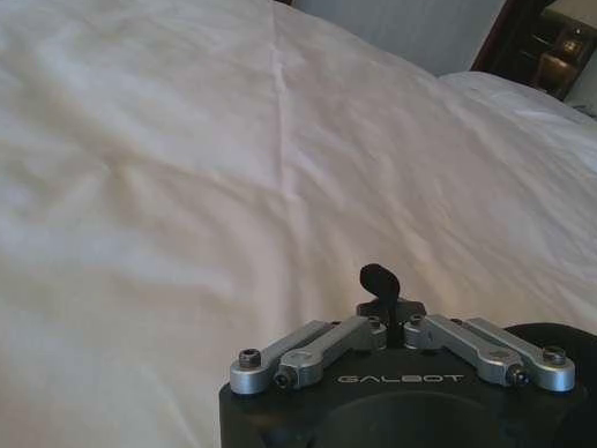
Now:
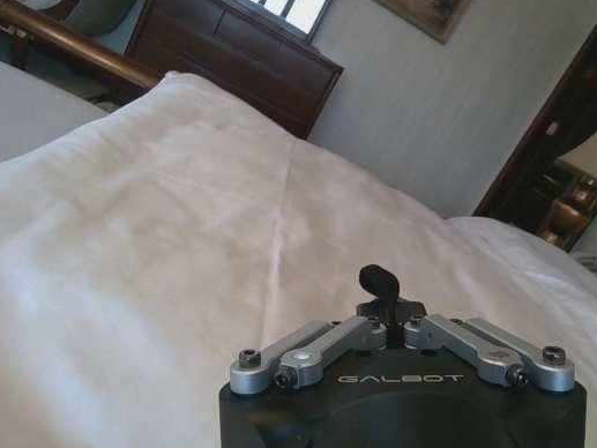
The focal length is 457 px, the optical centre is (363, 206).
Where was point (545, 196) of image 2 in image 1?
[533, 57]
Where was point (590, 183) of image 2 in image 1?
[578, 31]
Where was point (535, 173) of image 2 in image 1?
[523, 34]
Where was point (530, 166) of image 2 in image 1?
[517, 27]
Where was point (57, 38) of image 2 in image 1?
out of view
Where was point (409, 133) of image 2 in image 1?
[390, 5]
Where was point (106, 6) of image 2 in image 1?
out of view
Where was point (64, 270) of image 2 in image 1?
[98, 64]
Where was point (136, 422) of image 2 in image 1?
[193, 147]
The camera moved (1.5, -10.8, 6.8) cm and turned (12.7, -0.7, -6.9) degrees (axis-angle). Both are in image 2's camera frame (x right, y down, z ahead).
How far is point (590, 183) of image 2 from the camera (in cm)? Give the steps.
Match in image 1: (578, 31)
Lens distortion: small
With the camera's turn undone = (578, 31) rotated by (-12.7, 0.7, 6.9) degrees = (586, 164)
Shift in y = 164 - 183 = -19 px
Pixels from centre = 164 - 206 = -42 px
Depth = (focal length * move down - pixels from centre * move ahead) / shift = (457 * (-10.8) - (-42) * 6.8) / (-19) = (-4935.6 - (-285.6)) / (-19) = -4650 / (-19) = 244.7 cm
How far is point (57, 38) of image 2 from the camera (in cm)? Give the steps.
Match in image 1: out of view, so can't triangulate
Estimated depth ~ 121.3 cm
